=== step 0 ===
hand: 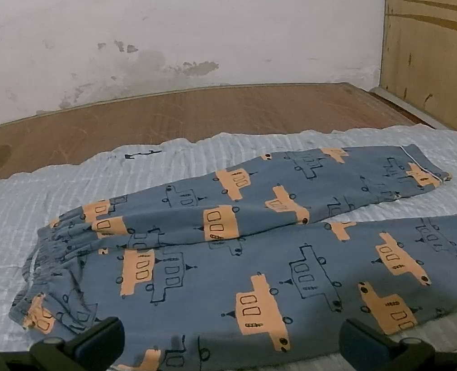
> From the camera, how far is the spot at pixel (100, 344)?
4in
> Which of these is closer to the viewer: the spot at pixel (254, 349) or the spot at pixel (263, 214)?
the spot at pixel (254, 349)
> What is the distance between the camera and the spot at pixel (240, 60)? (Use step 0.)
53in
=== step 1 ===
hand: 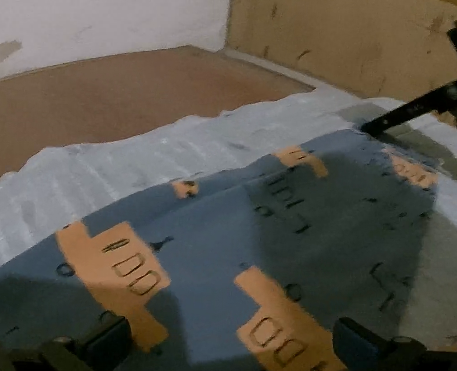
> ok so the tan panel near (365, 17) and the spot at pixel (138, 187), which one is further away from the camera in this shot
the tan panel near (365, 17)
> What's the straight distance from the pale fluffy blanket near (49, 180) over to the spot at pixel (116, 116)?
12in
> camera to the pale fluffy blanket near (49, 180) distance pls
10in
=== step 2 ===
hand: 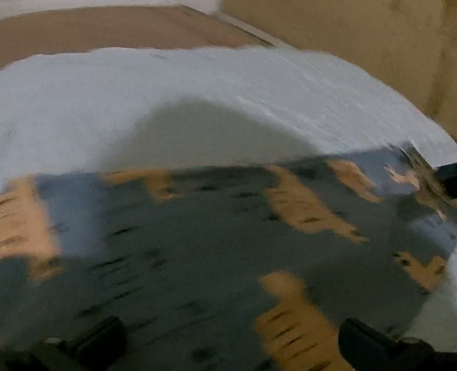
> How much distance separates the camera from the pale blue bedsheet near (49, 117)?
11in
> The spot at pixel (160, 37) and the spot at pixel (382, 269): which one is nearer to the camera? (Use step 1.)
the spot at pixel (382, 269)
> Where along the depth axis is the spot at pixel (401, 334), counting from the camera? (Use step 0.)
10in
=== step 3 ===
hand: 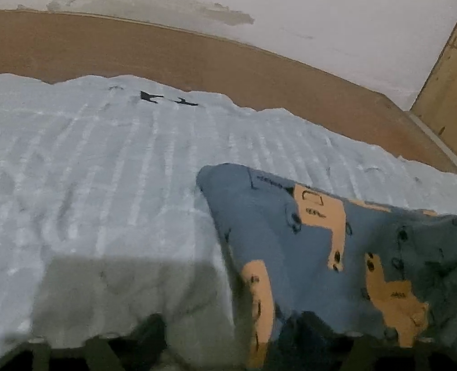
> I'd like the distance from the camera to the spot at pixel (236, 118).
15in
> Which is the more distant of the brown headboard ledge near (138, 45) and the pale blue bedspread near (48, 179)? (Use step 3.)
the brown headboard ledge
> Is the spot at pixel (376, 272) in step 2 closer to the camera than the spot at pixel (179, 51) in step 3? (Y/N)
Y
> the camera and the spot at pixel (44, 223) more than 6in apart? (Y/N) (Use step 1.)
Y
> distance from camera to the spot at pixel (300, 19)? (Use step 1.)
37in
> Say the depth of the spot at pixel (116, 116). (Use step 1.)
21in
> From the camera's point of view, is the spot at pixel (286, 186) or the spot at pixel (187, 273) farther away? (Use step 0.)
the spot at pixel (286, 186)
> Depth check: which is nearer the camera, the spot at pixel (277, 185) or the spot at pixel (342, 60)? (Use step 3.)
the spot at pixel (277, 185)
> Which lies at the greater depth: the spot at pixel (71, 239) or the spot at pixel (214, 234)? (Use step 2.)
the spot at pixel (214, 234)
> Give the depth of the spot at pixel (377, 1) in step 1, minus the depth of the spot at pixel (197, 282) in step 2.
22in
